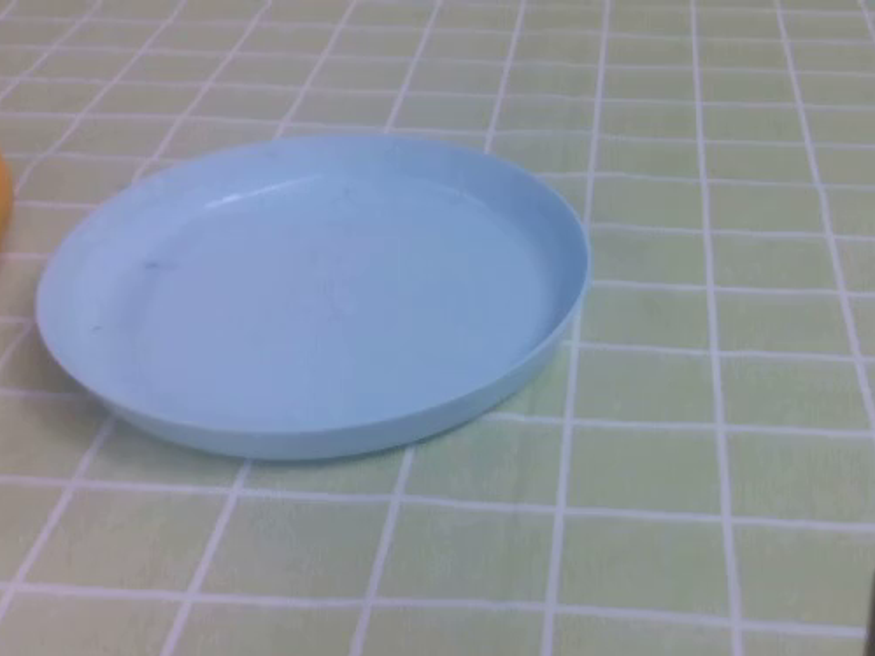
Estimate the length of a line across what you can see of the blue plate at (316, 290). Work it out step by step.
Physical size ≈ 17.9 cm
Opposite edges: (35, 306), (582, 292)
Size in pixels = √((582 − 35)² + (306 − 292)²) = 547 px
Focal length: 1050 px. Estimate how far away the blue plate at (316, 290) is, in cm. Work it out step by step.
Distance from the camera = focal length × physical size / size in pixels = 1050 × 17.9 / 547 = 34.4 cm
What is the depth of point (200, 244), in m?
0.397
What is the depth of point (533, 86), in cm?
50.6
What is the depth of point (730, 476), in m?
0.318
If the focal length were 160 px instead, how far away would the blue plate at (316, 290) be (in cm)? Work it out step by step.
Distance from the camera = focal length × physical size / size in pixels = 160 × 17.9 / 547 = 5.2 cm
